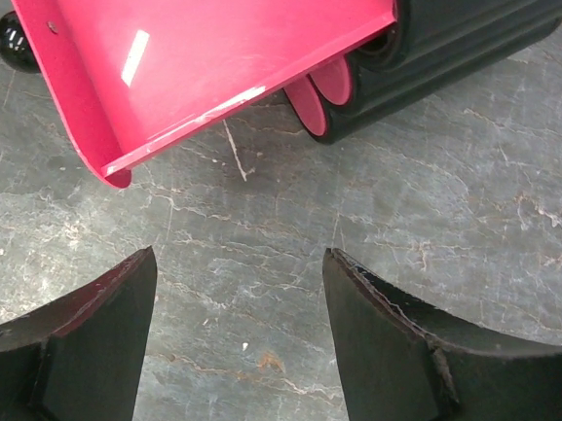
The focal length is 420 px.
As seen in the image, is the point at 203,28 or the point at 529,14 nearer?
the point at 203,28

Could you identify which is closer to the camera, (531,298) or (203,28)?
(203,28)

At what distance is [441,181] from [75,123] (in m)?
0.269

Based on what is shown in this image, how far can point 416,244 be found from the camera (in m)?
0.330

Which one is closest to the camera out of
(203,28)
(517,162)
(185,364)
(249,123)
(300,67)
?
(300,67)

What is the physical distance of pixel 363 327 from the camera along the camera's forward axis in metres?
0.103

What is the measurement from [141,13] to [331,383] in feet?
0.880

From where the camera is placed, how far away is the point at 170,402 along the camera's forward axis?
29.1 cm

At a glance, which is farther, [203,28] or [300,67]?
[203,28]

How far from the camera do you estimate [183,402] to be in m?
0.292

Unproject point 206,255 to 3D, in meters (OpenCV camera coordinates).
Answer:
(-0.055, 0.033, 0.308)

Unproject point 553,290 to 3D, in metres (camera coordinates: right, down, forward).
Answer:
(0.207, 0.061, 0.339)

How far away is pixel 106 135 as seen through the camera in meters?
0.196

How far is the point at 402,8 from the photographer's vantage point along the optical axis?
16.1cm

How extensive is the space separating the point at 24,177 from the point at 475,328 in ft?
1.040

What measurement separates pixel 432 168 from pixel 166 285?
223mm

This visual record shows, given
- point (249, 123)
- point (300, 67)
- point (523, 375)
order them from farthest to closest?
1. point (249, 123)
2. point (300, 67)
3. point (523, 375)

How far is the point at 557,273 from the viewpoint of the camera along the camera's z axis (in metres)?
0.341

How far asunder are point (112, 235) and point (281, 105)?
0.536ft

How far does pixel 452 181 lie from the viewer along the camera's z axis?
1.116 ft

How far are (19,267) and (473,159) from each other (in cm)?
35.5

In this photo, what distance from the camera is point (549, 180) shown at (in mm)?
350

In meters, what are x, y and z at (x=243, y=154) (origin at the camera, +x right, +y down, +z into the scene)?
(-0.030, -0.043, 0.322)
